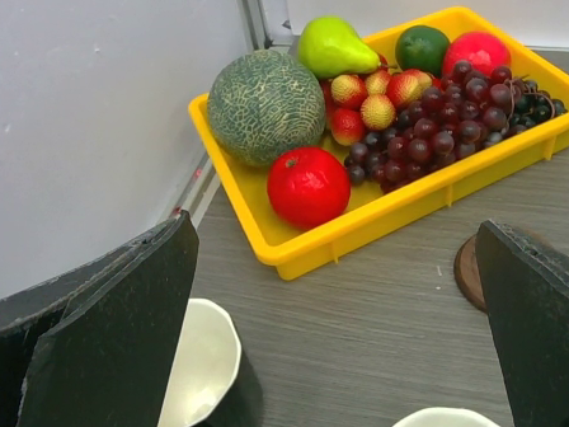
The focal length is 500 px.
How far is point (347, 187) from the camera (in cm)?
46.1
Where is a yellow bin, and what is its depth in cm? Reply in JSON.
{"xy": [372, 215], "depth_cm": 42.4}
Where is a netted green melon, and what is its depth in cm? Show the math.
Position in the image: (266, 99)
Edges: (213, 129), (317, 83)
Size in pixels = sqrt((317 - 213)**2 + (129 - 83)**2) = 114 px
Physical size ~ 11.1 cm
Depth = focal length * physical size / size in pixels = 500 * 11.1 / 114 = 48.7 cm
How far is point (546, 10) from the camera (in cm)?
66.1
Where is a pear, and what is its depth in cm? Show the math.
Position in the image: (333, 50)
Edges: (307, 25), (356, 73)
Size in pixels = sqrt((356 - 307)**2 + (73 - 25)**2) = 69 px
Physical size ~ 7.3 cm
Depth = focal length * physical size / size in pixels = 500 * 7.3 / 69 = 52.9 cm
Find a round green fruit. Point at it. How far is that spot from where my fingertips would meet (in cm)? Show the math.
Where the fingertips would meet: pixel (339, 234), depth ~ 14.9 cm
Round green fruit: pixel (421, 46), depth ~ 57.1 cm
Ahead = object depth - fingertip depth = 57.1 - 14.9 = 42.2 cm
Right of the fingertips ~ 8.4 cm
Down from the fingertips ~ -16.3 cm
Straight-line distance = sqrt(ahead**2 + right**2 + down**2) = sqrt(42.2**2 + 8.4**2 + (-16.3)**2) = 46.0 cm
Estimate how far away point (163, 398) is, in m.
0.121
